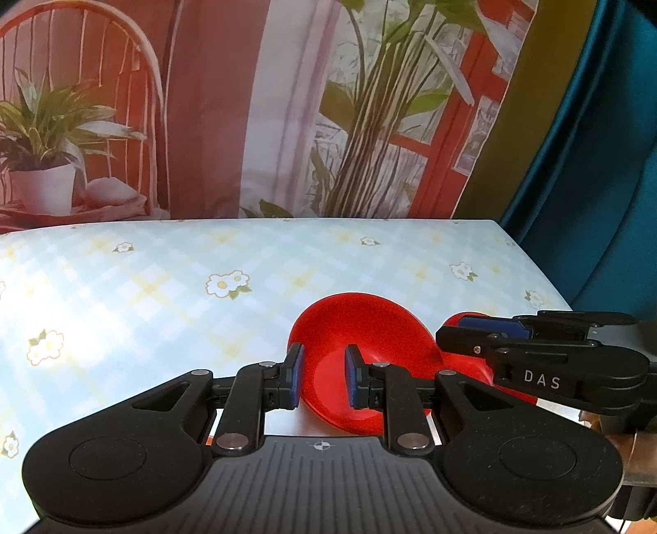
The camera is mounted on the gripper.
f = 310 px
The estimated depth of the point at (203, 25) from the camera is 24.9 centimeters.
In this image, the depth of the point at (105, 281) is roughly 26.4 centimeters.
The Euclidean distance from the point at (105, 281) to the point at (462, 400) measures 32.9 centimeters.
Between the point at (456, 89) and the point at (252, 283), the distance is 40.9 centimeters.
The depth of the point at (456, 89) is 37.4 centimeters.
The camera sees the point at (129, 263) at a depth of 29.1 centimeters.
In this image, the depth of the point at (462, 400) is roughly 7.3 centimeters.
